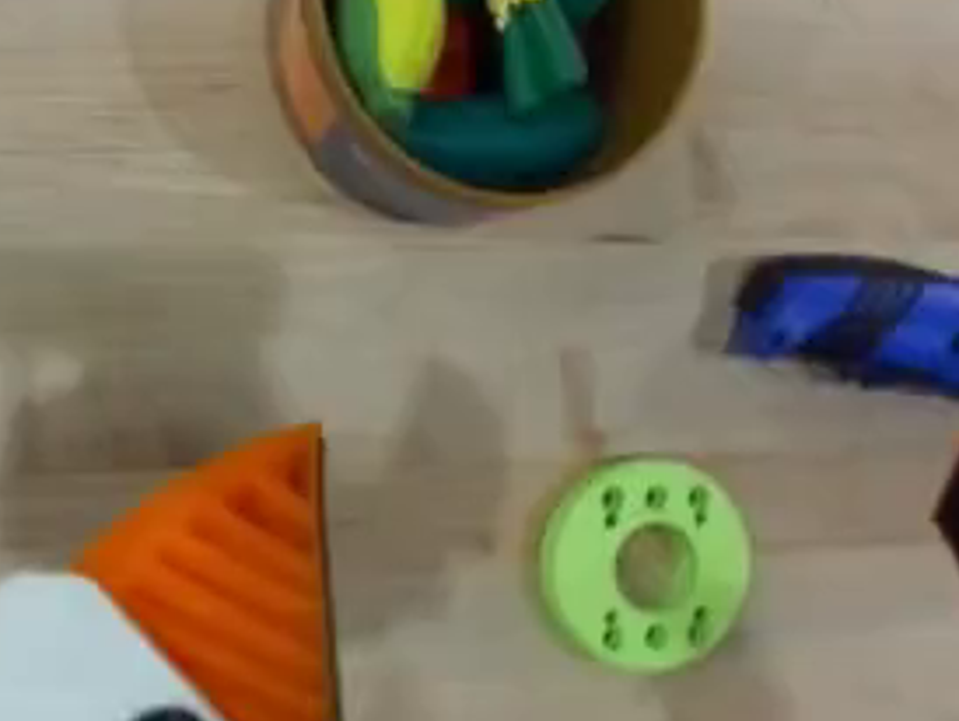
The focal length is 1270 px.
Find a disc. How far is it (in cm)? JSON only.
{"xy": [649, 565], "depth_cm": 54.0}
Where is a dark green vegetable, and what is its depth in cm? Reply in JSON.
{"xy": [530, 19], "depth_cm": 42.3}
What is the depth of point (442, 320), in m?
0.520
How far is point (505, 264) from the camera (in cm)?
52.5
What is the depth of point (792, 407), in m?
0.562
